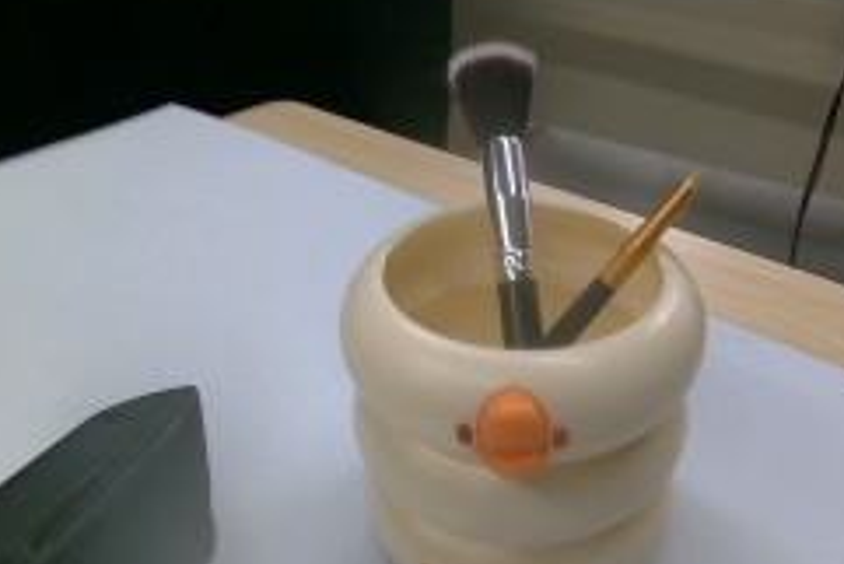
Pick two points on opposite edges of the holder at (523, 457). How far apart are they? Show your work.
True size ≈ 9.1 cm
Opposite edges: (355, 379), (676, 452)
Size in the image = √((676 − 355)² + (452 − 379)²) = 329 px
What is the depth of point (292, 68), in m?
1.218
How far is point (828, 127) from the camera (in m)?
1.317
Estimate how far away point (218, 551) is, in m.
0.258
